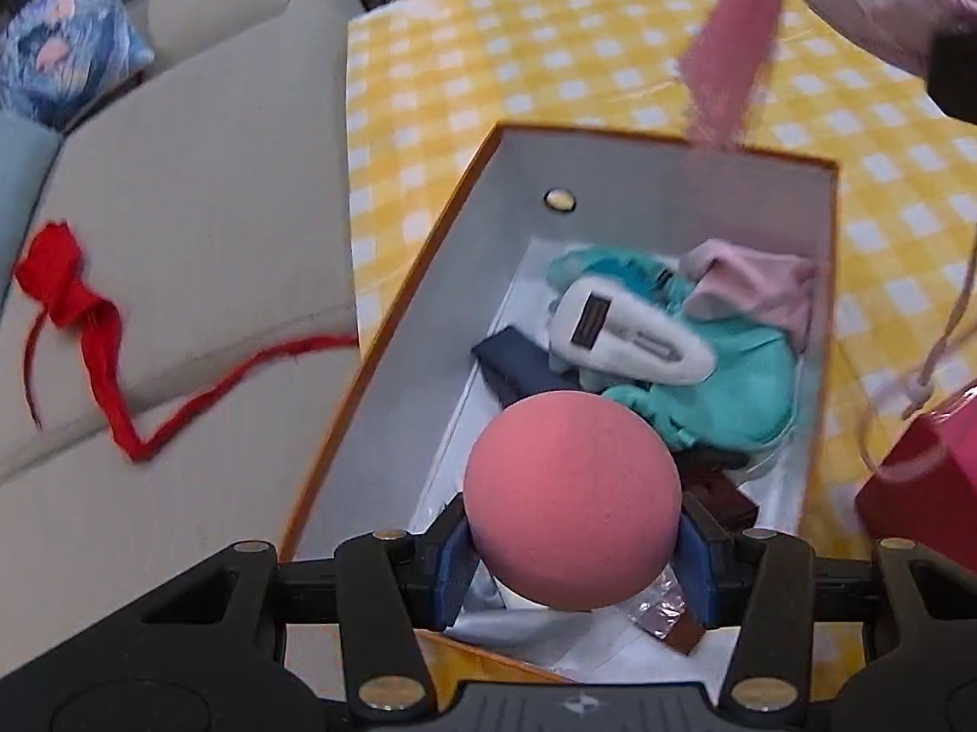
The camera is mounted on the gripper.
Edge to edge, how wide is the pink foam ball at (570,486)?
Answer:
4.5 cm
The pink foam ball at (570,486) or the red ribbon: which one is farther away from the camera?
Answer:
the red ribbon
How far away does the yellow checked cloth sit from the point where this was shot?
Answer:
64.0 cm
